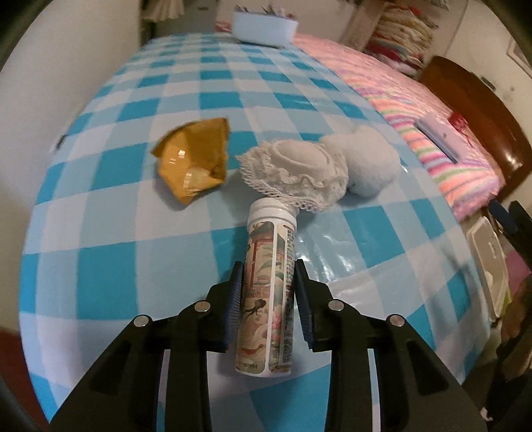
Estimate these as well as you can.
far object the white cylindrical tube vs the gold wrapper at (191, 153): the gold wrapper
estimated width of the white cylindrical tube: 2.6 centimetres
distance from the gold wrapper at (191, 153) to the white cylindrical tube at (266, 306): 13.3 centimetres
